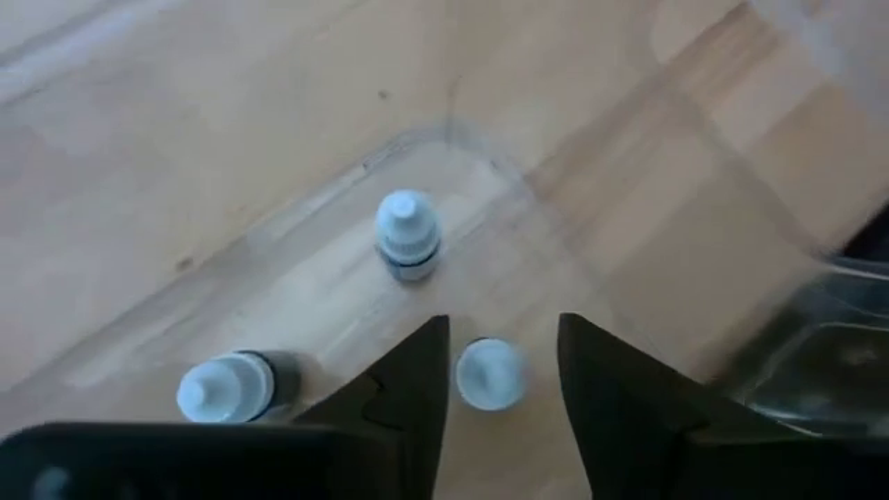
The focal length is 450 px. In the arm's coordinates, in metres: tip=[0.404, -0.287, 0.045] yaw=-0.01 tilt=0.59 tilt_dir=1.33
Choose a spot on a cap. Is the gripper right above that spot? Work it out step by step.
Cap: at (489, 370)
Going straight down, the gripper lands at: (459, 339)
Gap right in the picture ≈ -0.001 m
Gap up in the picture ≈ -0.008 m
Picture right, in the arm's axes = (cos(yaw), sin(yaw)) = (cos(-0.01), sin(-0.01)) = (1.000, -0.010)
Picture up, in the arm's axes = (-sin(yaw), cos(yaw)) = (0.010, 1.000)
Move = gap right · picture right + gap up · picture up = -0.001 · (1.000, -0.010) + (-0.008) · (0.010, 1.000) = (-0.001, -0.008) m
Target = tip + move = (0.404, -0.287) + (-0.001, -0.008) = (0.403, -0.295) m
Distance to move = √((-0.001)² + (-0.008)²) = 0.008 m
Lined up (within 0.02 m)? 0.008 < 0.02, so yes
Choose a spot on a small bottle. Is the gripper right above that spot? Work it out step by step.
Small bottle: at (239, 388)
Going straight down, the gripper lands at: (459, 339)
Gap right in the picture ≈ -0.061 m
Gap up in the picture ≈ -0.013 m
Picture right, in the arm's axes = (cos(yaw), sin(yaw)) = (cos(-0.01), sin(-0.01)) = (1.000, -0.010)
Picture up, in the arm's axes = (-sin(yaw), cos(yaw)) = (0.010, 1.000)
Move = gap right · picture right + gap up · picture up = -0.061 · (1.000, -0.010) + (-0.013) · (0.010, 1.000) = (-0.061, -0.012) m
Target = tip + move = (0.404, -0.287) + (-0.061, -0.012) = (0.343, -0.299) m
Distance to move = √((-0.061)² + (-0.012)²) = 0.062 m
Lined up (within 0.02 m)? 0.062 ≥ 0.02, so no
